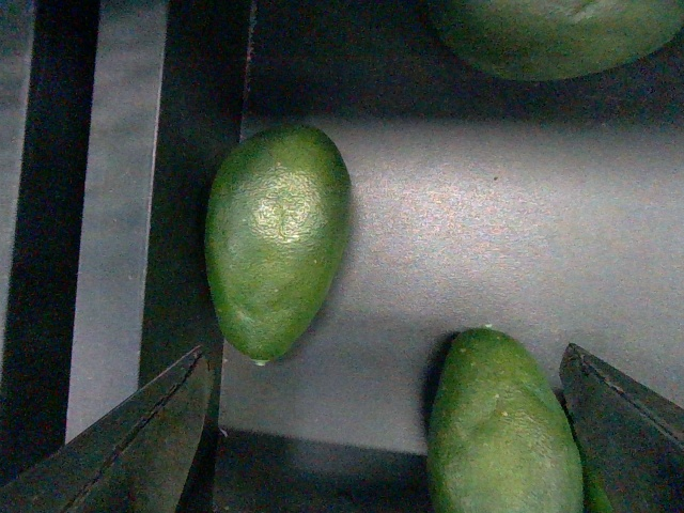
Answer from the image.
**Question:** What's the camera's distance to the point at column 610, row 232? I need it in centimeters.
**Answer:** Looks like 18.3 centimeters.

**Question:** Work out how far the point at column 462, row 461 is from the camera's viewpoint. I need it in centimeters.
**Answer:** Somewhere near 14.5 centimeters.

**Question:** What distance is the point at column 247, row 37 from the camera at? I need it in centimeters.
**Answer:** Close to 20.6 centimeters.

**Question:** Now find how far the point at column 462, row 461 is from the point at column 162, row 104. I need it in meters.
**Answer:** Approximately 0.158 meters.

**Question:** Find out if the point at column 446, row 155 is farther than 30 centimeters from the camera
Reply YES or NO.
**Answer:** NO

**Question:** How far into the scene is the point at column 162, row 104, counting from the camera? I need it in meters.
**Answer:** The point at column 162, row 104 sits about 0.141 meters away.

